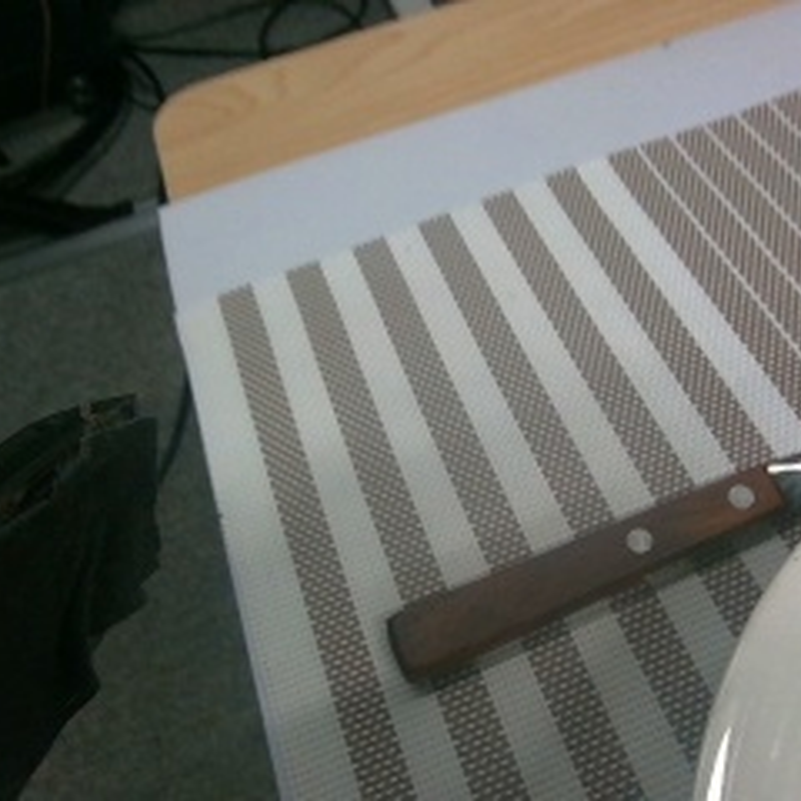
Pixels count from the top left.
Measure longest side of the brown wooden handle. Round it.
0.10 m
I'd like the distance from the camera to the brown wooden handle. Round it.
0.16 m
